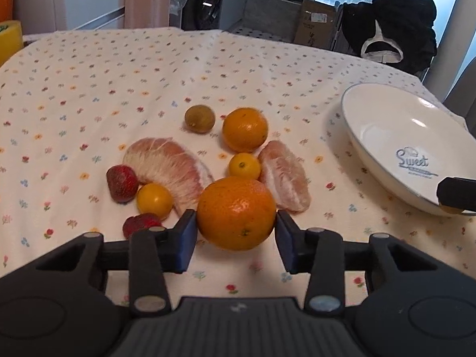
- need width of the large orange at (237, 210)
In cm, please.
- Roughly 3.9 centimetres
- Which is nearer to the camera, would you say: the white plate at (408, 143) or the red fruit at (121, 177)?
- The red fruit
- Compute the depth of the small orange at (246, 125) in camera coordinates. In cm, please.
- Roughly 25.0 centimetres
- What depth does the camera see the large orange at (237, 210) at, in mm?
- Roughly 139 millimetres
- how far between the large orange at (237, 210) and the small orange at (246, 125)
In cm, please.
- Roughly 12.1 centimetres
